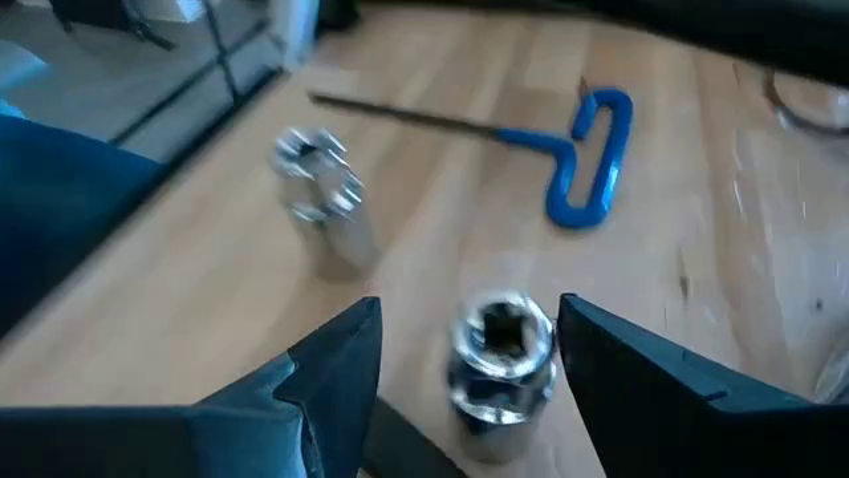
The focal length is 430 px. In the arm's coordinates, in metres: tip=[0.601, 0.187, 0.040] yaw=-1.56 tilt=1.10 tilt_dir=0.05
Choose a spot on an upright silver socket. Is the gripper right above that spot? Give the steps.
Upright silver socket: at (498, 348)
Going straight down, the gripper lands at: (475, 323)
Gap right in the picture: about 0.006 m
Gap up in the picture: about -0.004 m
Picture right, in the arm's axes = (cos(yaw), sin(yaw)) = (cos(-1.56), sin(-1.56)) = (0.011, -1.000)
Picture up, in the arm's axes = (-sin(yaw), cos(yaw)) = (1.000, 0.011)
Move = gap right * picture right + gap up * picture up = 0.006 * (0.011, -1.000) + (-0.004) * (1.000, 0.011) = (-0.004, -0.006) m
Goal = tip + move = (0.601, 0.187) + (-0.004, -0.006) = (0.597, 0.181) m
Distance to move = sqrt((-0.004)^2 + (-0.006)^2) = 0.007 m
Lined up (within 0.02 m)? 0.007 < 0.02, so yes
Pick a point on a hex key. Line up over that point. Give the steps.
Hex key: at (590, 174)
Going straight down, the gripper lands at: (475, 323)
Gap right in the picture: about 0.061 m
Gap up in the picture: about 0.100 m
Picture right, in the arm's axes = (cos(yaw), sin(yaw)) = (cos(-1.56), sin(-1.56)) = (0.011, -1.000)
Picture up, in the arm's axes = (-sin(yaw), cos(yaw)) = (1.000, 0.011)
Move = gap right * picture right + gap up * picture up = 0.061 * (0.011, -1.000) + 0.100 * (1.000, 0.011) = (0.101, -0.060) m
Goal = tip + move = (0.601, 0.187) + (0.101, -0.060) = (0.702, 0.127) m
Distance to move = sqrt(0.101^2 + (-0.060)^2) = 0.117 m
Lined up before moving (within 0.02 m)? 0.117 >= 0.02, so no
